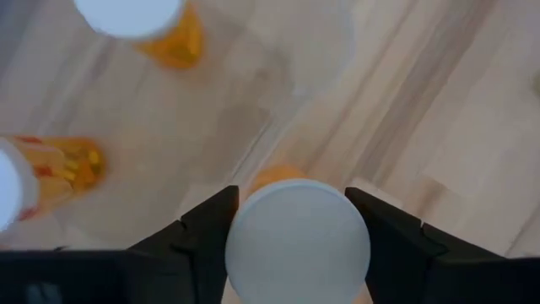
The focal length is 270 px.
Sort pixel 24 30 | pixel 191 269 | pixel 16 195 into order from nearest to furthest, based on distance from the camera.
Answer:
pixel 191 269
pixel 16 195
pixel 24 30

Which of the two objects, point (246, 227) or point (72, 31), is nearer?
point (246, 227)

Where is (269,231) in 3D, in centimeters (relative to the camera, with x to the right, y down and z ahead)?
(-0.1, 2.1, 7.6)

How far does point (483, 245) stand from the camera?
0.20 meters

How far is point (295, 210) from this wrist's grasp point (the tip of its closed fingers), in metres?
0.03

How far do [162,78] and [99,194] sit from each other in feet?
0.29

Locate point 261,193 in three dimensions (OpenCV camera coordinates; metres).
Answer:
(-0.003, 0.011, 0.077)

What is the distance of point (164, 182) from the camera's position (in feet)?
0.60

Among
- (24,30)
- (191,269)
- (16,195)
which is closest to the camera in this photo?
(191,269)

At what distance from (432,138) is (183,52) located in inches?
6.85

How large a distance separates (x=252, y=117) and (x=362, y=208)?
111 millimetres

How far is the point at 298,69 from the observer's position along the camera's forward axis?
0.597ft

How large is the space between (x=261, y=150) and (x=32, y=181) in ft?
0.39

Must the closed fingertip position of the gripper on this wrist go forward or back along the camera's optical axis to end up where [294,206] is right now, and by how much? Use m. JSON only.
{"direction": "back", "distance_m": 0.033}

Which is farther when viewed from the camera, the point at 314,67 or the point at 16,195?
the point at 314,67

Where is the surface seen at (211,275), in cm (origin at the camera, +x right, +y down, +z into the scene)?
(-1.6, 3.2, 7.3)

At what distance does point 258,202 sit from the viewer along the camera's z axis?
7.6 centimetres

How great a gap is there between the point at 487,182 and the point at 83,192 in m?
0.28

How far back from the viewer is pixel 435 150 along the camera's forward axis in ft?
0.64

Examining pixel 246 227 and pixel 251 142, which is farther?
pixel 251 142

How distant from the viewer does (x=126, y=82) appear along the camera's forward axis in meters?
0.17

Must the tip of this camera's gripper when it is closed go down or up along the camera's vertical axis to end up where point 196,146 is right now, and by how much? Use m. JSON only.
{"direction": "up", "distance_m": 0.024}

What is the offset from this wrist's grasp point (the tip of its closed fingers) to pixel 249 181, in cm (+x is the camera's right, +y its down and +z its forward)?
(-2.6, -0.1, 7.6)

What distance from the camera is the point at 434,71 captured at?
0.619 ft

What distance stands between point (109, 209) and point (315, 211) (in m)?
0.16

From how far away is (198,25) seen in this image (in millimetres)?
168

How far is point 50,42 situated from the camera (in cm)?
17.0
